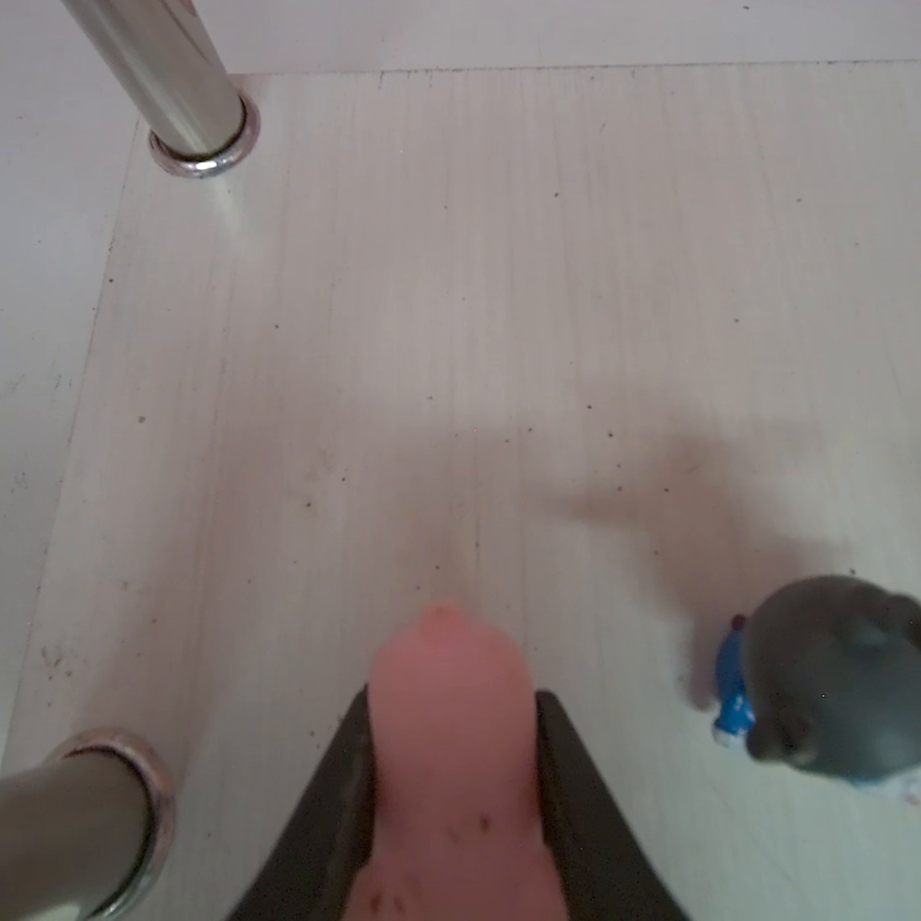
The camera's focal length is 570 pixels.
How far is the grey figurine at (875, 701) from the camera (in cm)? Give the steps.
True span: about 2.8 cm
Edge pixels: (859, 788), (895, 593)
Span in pixels = sqrt((895 - 859)^2 + (788 - 593)^2) = 198 px
Distance from the camera = focal length * true span / span in pixels = 570 * 2.8 / 198 = 8.1 cm
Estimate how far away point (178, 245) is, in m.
0.15
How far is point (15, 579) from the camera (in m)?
0.19
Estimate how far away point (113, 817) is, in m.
0.10
